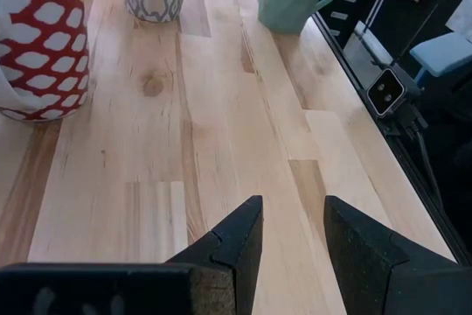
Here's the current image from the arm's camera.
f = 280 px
The arm brings its fingertips to the white handle seen at x=6, y=99 by translating the gripper 6.2 in left, 1.3 in up and 2.3 in forward.
The in-plane displacement between the gripper axis and the red-and-white patterned mug amounts to 5.8 in left and 2.3 in up.
